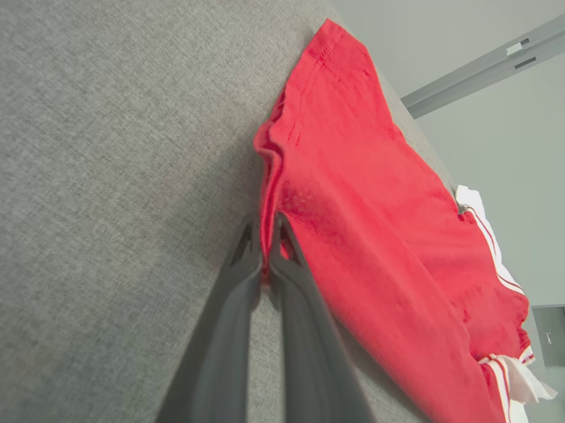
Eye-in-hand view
The depth at the spot at (42, 67) is 0.097 meters.
The real-world distance between the spot at (452, 333) and the spot at (42, 67) is approximately 0.267 meters.
Seen from the camera, the spot at (461, 120) lies at a depth of 0.713 meters.
The spot at (157, 110) lies at roughly 0.124 meters from the camera.
Depth-wise, of the spot at (199, 216) and the spot at (270, 70), the nearer is the spot at (199, 216).
The depth at the spot at (452, 333) is 0.213 meters.
The spot at (289, 164) appears at a camera distance of 0.143 meters.
